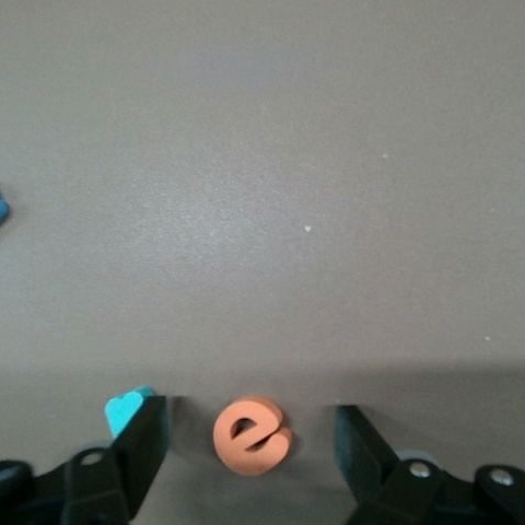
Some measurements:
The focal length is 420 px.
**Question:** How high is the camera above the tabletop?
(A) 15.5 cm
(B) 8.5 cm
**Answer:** (A)

